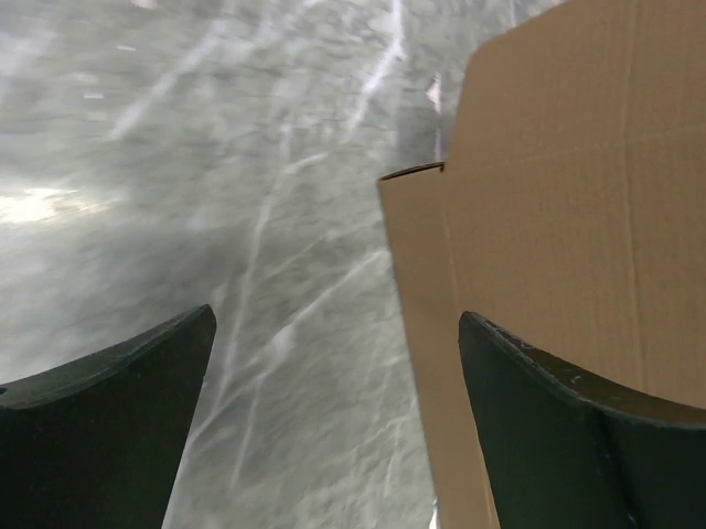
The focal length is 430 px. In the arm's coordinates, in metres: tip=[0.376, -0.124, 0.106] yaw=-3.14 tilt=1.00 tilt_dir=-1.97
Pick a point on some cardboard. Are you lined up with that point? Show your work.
Cardboard: pixel (557, 226)
Where the gripper would land, going straight down: (249, 300)
Offset right in the image ≈ 0.082 m
Offset up in the image ≈ 0.036 m
Image right, in the arm's axes = (cos(yaw), sin(yaw)) = (cos(-3.14), sin(-3.14)) = (-1.000, -0.002)
Image up, in the arm's axes = (-sin(yaw), cos(yaw)) = (0.002, -1.000)
Move = offset right * image right + offset up * image up = 0.082 * (-1.000, -0.002) + 0.036 * (0.002, -1.000) = (-0.082, -0.036) m
New position = tip + move = (0.376, -0.124) + (-0.082, -0.036) = (0.294, -0.160) m
Distance to move = sqrt((-0.082)^2 + (-0.036)^2) = 0.090 m
Lined up (within 0.02 m)? 0.090 >= 0.02, so no
